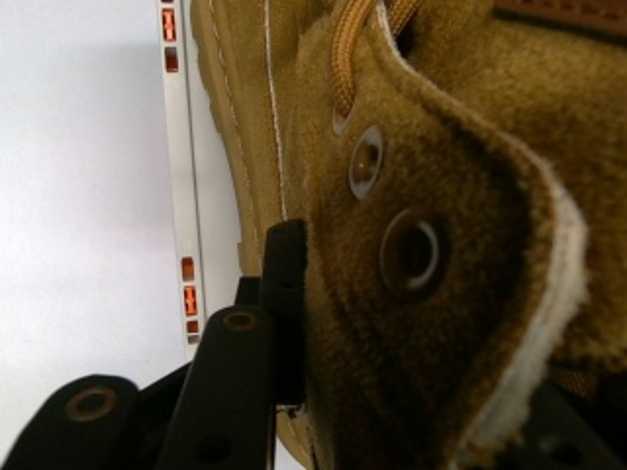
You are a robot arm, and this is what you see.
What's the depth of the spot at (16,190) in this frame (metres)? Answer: about 0.30 metres
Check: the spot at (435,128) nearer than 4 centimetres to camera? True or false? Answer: false
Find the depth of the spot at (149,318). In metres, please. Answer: about 0.33 metres
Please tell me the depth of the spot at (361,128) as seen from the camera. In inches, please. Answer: about 3 inches
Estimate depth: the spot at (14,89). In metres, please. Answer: about 0.30 metres
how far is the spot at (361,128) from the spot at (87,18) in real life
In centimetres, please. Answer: about 32 centimetres
